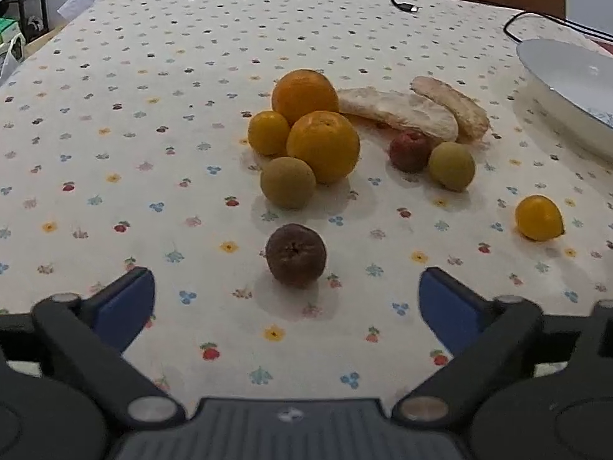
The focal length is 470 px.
1. Which way should the wrist shift in the image, right or left, to go from hovering above the small red fruit near 408,151 to hovering above the dark brown fruit near 296,254?
Left
2. Swiping on a touchscreen showing this image from the dark brown fruit near 296,254 straight over to the small red fruit near 408,151, would the swipe go right or left?
Right
